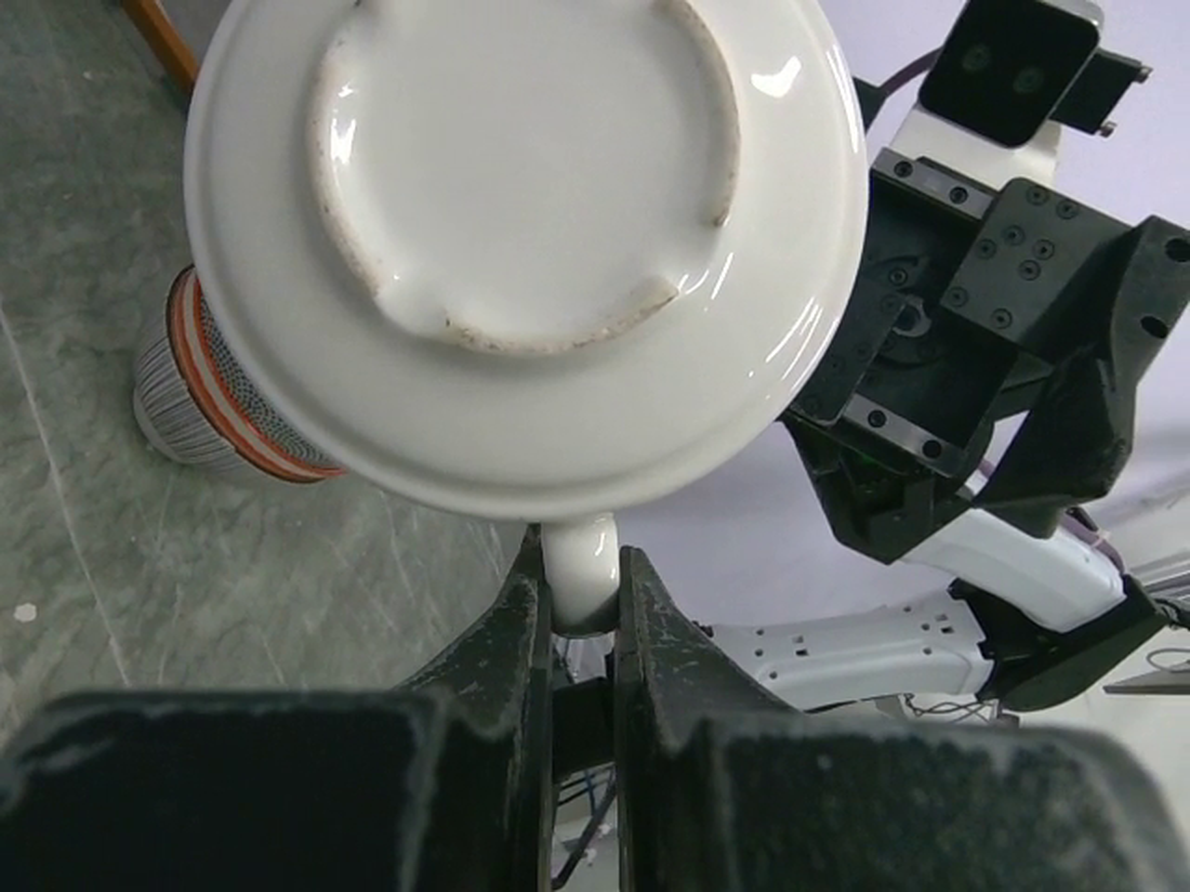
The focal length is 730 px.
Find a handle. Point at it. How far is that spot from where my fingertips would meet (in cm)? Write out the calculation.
Where the fingertips would meet: pixel (599, 542), depth ≈ 14.9 cm
Handle: pixel (581, 575), depth ≈ 11.0 cm
Forward = object depth - fingertip depth = 11.0 - 14.9 = -3.9 cm
Right of the fingertips ≈ -0.3 cm
Down from the fingertips ≈ 0.0 cm
Distance = √(forward² + right² + down²) = √((-3.9)² + (-0.3)² + 0.0²) = 3.9 cm
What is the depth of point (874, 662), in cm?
49.0
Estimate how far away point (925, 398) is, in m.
0.243
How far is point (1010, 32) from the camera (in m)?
0.228
